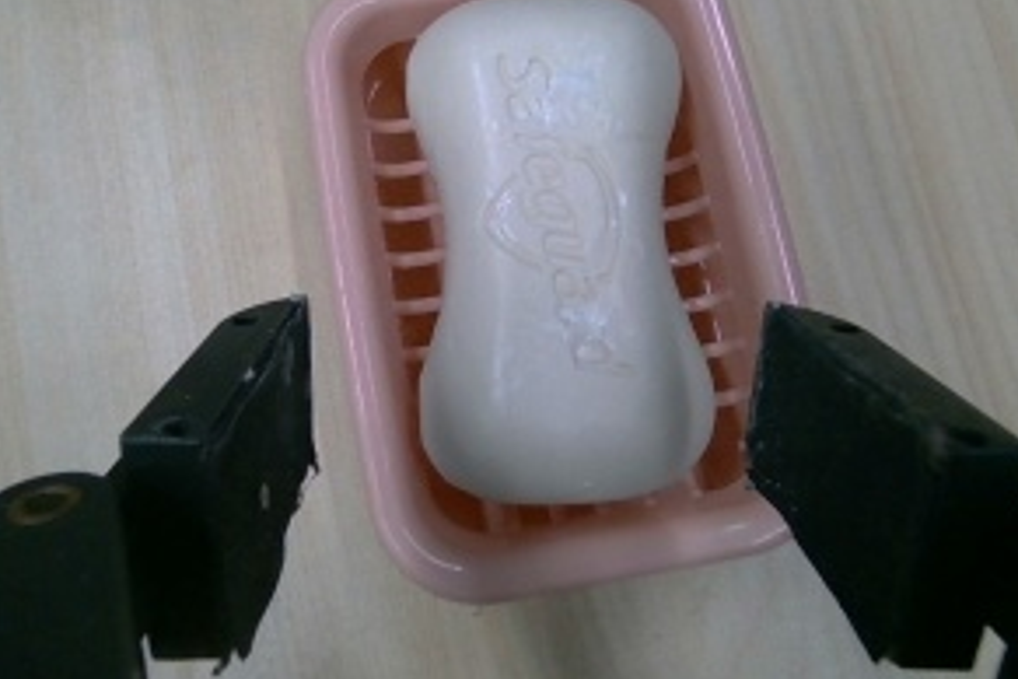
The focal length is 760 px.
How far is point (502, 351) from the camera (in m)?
0.12
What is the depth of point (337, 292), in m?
0.14
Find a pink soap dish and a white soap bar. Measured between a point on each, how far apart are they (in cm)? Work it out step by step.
Pink soap dish: pixel (488, 551), depth ≈ 13.4 cm
White soap bar: pixel (568, 397), depth ≈ 12.1 cm
Offset across the image ≈ 3.1 cm
Depth offset = 13.4 − 12.1 = 1.3 cm
Straight-line distance = √(offset across the image² + depth offset²) = √(3.1² + 1.3²) = 3.4 cm
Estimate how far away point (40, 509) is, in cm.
6.5
